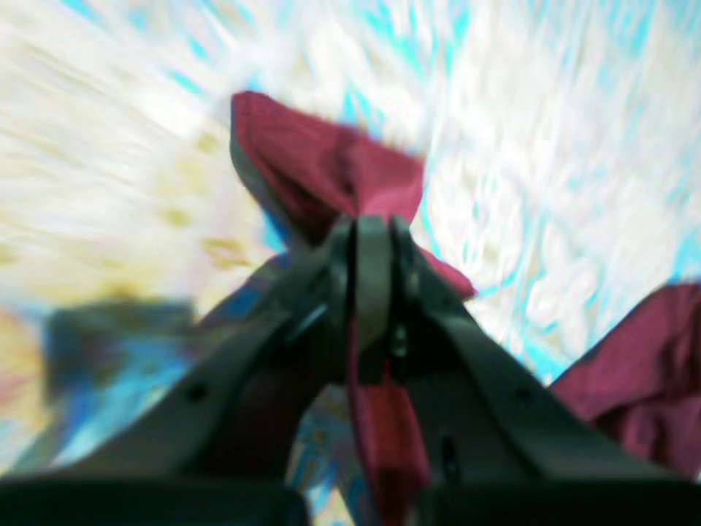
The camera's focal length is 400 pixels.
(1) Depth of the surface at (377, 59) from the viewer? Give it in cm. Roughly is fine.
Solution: approximately 20 centimeters
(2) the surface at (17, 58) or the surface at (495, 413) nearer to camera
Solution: the surface at (495, 413)
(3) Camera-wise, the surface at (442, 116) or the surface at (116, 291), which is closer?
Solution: the surface at (116, 291)
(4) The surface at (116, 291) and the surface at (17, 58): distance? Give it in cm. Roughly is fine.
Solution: approximately 8 centimeters
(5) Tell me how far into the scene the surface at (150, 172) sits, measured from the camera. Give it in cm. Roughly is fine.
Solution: approximately 15 centimeters
